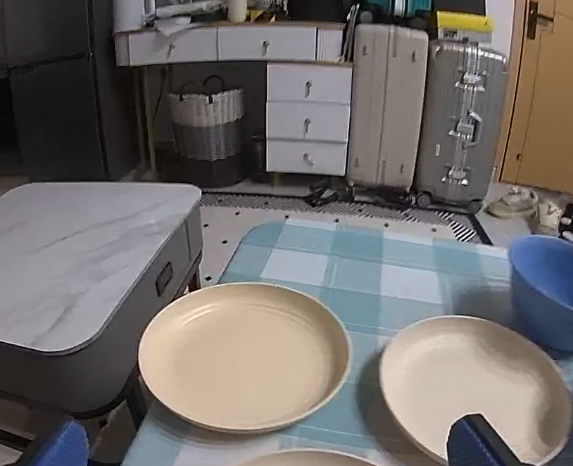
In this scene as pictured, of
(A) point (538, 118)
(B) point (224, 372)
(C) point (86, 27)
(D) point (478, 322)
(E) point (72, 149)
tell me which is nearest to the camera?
(B) point (224, 372)

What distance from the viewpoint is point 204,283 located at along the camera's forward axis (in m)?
1.267

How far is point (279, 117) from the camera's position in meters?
1.762

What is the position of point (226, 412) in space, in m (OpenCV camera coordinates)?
(-0.050, 0.151, 0.339)

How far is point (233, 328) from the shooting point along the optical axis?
0.434 metres

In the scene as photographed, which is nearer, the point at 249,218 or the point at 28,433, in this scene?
the point at 28,433

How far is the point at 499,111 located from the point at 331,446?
169.4cm

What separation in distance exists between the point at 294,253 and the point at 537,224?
1.549 metres

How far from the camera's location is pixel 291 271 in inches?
21.46

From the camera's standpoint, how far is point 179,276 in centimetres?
87.1

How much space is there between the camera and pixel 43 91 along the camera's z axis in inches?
68.11

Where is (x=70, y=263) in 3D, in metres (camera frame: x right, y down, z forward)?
(-0.389, 0.046, 0.712)

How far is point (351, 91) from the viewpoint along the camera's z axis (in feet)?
5.513

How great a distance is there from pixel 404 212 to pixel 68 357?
4.937 feet

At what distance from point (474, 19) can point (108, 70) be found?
160.7cm

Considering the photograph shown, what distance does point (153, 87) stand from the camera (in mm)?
2021

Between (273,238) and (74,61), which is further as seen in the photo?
(74,61)

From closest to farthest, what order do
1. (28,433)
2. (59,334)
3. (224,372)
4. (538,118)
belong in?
1. (224,372)
2. (59,334)
3. (28,433)
4. (538,118)

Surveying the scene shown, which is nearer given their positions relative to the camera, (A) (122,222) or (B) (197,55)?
(A) (122,222)

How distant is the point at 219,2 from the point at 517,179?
181.8 centimetres

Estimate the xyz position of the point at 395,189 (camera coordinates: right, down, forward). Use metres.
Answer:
(0.475, -0.198, 1.843)

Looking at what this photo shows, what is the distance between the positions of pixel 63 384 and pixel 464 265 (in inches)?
23.90

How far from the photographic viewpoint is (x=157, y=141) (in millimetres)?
2076
